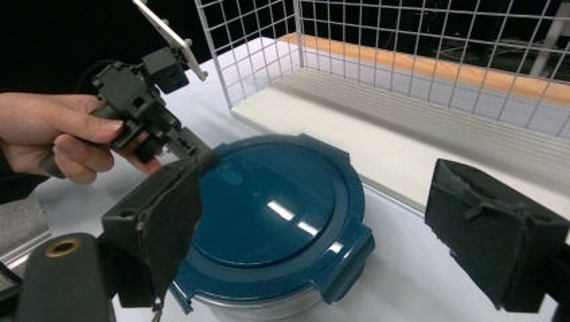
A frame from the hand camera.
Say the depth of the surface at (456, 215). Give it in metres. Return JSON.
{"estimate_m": 0.080}
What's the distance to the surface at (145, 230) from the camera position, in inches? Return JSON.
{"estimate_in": 2.5}
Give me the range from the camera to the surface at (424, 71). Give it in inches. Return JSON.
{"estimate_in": 17.4}
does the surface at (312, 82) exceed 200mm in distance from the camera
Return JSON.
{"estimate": true}
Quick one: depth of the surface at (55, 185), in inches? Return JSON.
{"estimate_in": 14.3}
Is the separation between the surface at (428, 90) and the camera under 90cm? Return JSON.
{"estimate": true}
